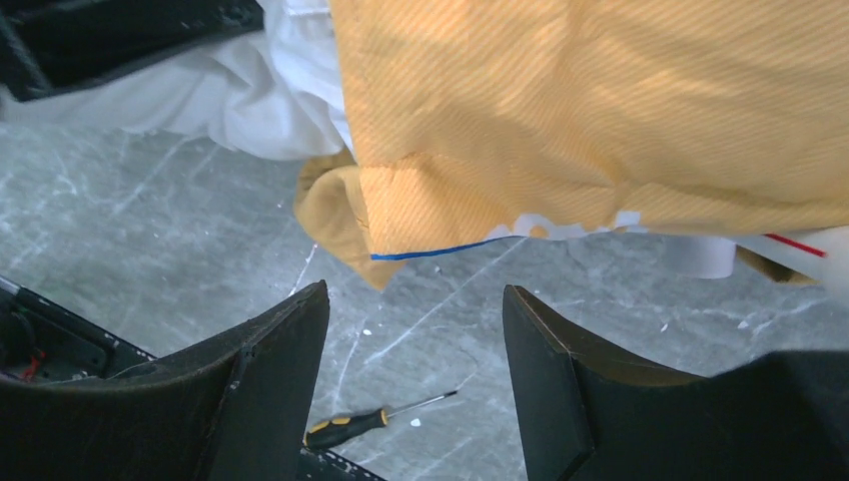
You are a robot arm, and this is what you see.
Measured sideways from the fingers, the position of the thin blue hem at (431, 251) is 0.005 m to the right.
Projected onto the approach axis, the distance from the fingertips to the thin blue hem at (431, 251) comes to 0.029 m.
